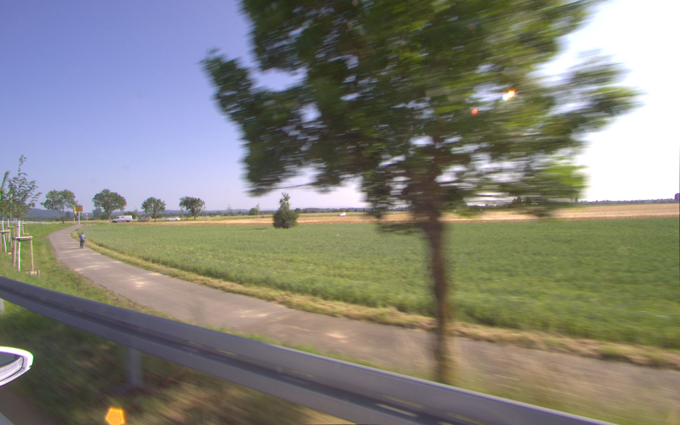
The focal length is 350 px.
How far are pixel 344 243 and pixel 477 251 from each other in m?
12.7

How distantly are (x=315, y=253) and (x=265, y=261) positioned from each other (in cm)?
394

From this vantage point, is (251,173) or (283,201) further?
(283,201)

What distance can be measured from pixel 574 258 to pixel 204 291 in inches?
748

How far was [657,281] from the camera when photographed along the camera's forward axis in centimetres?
1278

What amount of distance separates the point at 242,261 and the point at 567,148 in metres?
20.3

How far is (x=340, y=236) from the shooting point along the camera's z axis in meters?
37.4

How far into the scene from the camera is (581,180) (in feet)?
12.6

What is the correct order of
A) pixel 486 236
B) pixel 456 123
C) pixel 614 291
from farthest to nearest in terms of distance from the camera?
pixel 486 236
pixel 614 291
pixel 456 123

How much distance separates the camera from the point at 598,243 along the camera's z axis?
1025 inches

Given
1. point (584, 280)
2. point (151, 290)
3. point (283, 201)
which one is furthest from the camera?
point (283, 201)

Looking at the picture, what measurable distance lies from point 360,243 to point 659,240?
23.5m

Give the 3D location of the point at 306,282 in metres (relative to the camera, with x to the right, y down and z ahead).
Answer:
(-1.42, 2.53, 14.32)

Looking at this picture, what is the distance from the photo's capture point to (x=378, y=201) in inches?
236

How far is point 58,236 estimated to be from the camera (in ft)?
182

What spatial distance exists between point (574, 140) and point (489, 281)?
39.7 ft

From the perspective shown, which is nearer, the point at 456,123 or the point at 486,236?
the point at 456,123

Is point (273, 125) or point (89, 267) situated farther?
point (89, 267)

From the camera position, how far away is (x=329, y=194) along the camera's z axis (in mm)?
4768

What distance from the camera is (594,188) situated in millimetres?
4406

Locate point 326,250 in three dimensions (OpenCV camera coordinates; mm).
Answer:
(-1070, 2222, 25691)

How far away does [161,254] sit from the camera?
24825 mm

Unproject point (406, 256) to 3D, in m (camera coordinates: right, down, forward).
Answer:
(3.90, 2.14, 20.46)
